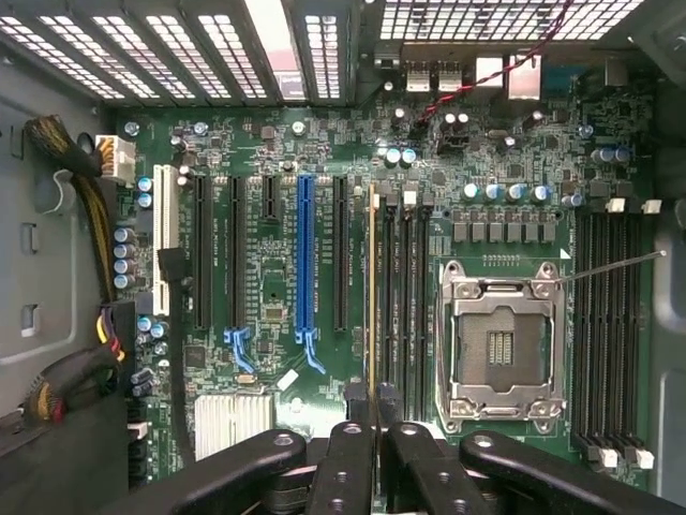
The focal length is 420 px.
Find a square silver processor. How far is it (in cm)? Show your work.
Location: (501, 326)
Edge pixels: (499, 278), (499, 420)
Apparent span = 420 - 278 = 142 px
Real span ≈ 8.3 cm
Distance from the camera = focal length · real span / apparent span = 420 · 8.3 / 142 = 24.5 cm
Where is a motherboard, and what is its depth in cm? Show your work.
Location: (315, 199)
Edge pixels: (118, 275), (650, 282)
Apparent span = √((650 - 118)² + (282 - 275)²) = 532 px
Real span ≈ 31.4 cm
Distance from the camera = focal length · real span / apparent span = 420 · 31.4 / 532 = 24.8 cm
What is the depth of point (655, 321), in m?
0.248
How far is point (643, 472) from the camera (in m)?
0.251
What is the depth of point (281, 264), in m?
0.252
